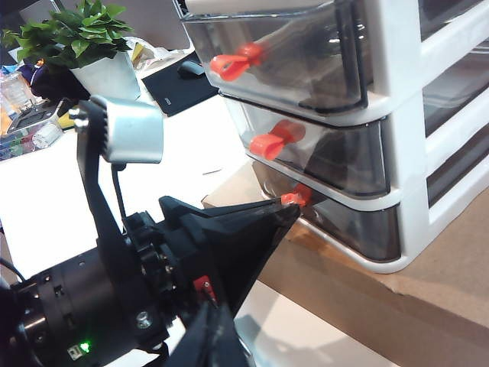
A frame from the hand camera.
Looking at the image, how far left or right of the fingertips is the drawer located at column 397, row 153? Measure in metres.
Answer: right 0.073 metres
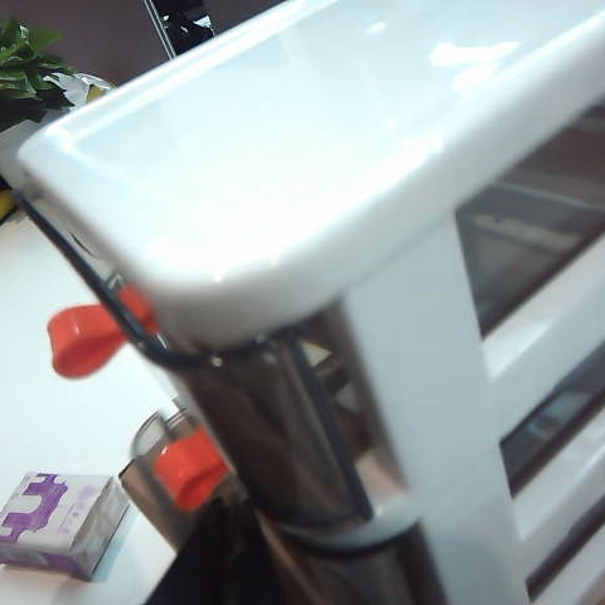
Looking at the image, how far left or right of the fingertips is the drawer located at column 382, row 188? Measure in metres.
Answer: right 0.020 metres
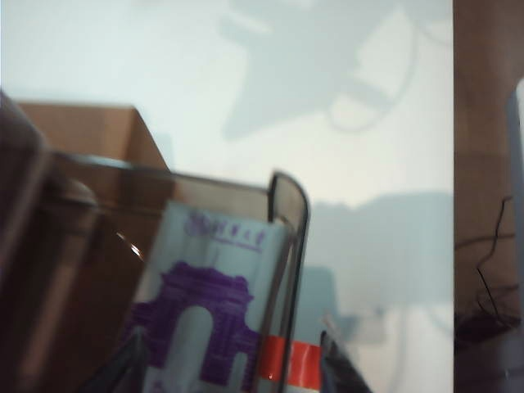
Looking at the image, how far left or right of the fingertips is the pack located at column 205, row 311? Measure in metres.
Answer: left 0.014 metres
